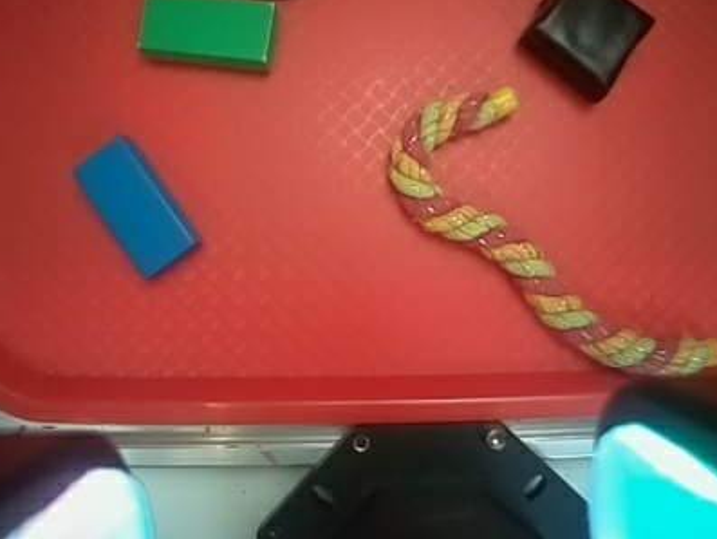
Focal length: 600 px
[request] how far away is the surface at <679, 143> from the camera in this shot
[cm]
[reply] That's 27.2 cm.
[request] Could you estimate how far the surface at <652, 312> is from the camera? [cm]
[reply] Approximately 27.2 cm.
[request] Estimate how far the surface at <230, 442> lies from the surface at <349, 286> in the physical scene. [cm]
[reply] Estimated: 8.8 cm.
[request] what is distance of the surface at <349, 286> to the camera
[cm]
[reply] Depth: 27.0 cm.
[request] Distance of the surface at <203, 420> from camera < 20 cm? Answer yes or no.
[reply] No
[request] Tell me the distance between the camera and the surface at <443, 225>. [cm]
[reply] 26.2 cm or so.
